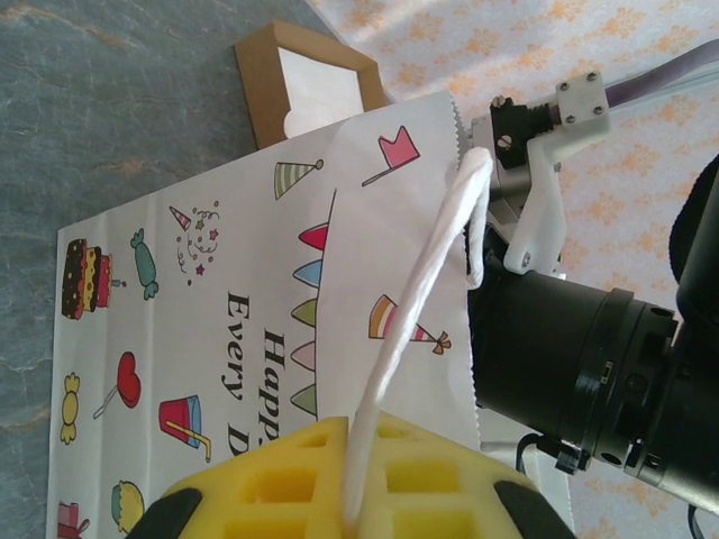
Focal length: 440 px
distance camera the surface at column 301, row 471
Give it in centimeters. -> ~7.1 cm
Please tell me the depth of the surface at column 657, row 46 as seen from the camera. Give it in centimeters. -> ~67.7 cm
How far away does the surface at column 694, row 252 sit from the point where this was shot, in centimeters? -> ~11.1 cm
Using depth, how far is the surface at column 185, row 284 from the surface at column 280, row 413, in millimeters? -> ~81 mm
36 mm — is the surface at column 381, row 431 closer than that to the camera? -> No
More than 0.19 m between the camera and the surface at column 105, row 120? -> Yes
